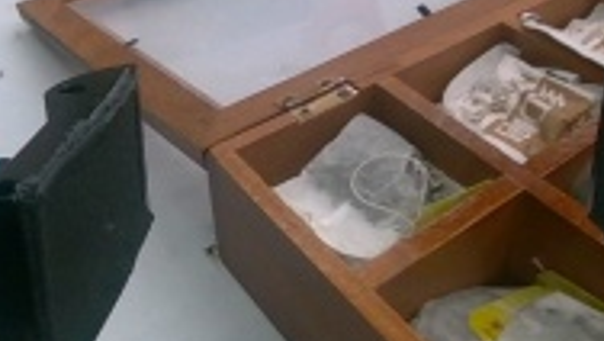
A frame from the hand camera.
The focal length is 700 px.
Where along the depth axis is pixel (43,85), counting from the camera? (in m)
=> 0.321
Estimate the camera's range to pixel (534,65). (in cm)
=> 25.4
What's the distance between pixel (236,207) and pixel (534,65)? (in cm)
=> 12.5
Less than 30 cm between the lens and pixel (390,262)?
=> Yes
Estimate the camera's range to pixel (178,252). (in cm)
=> 24.8
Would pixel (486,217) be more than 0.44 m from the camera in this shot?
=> No
